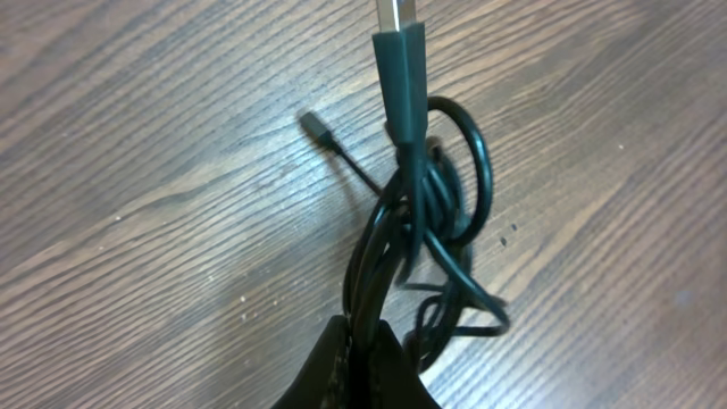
<question>Can you tell how far the surface at (662,320) is from the camera? Roughly is fine. Use a full sentence.</question>
<answer>The photo places the surface at (662,320) at a depth of 26 cm.</answer>
<question>How distant is the surface at (662,320) from the surface at (349,51)? Roughly is fine. Use a full sentence.</question>
<answer>As the crow flies, the surface at (349,51) to the surface at (662,320) is 29 cm.</answer>
<question>distance from camera to the surface at (349,51)? Roughly is fine. Use a full sentence.</question>
<answer>From the viewpoint of this photo, the surface at (349,51) is 25 cm away.</answer>
<question>Depth of the surface at (478,248) from the viewer? Roughly is fine. Use a full sentence.</question>
<answer>The surface at (478,248) has a depth from the camera of 25 cm.</answer>
<question>how far away is the surface at (478,248) from the surface at (528,77)
Roughly is fine. Use a full sentence.</question>
<answer>distance from the surface at (528,77) to the surface at (478,248) is roughly 13 cm</answer>
<question>From the camera's point of view, is the surface at (293,88) more than 10 cm away?</question>
<answer>yes</answer>
<question>Distance between the surface at (542,216) and the surface at (293,88) please
Roughly is fine. Use a full sentence.</question>
<answer>The distance from the surface at (542,216) to the surface at (293,88) is 19 cm.</answer>
<question>What's the distance from my viewpoint to the surface at (40,164)? Roughly is fine. Use a full sentence.</question>
<answer>The z-distance from the camera to the surface at (40,164) is 21 cm.</answer>
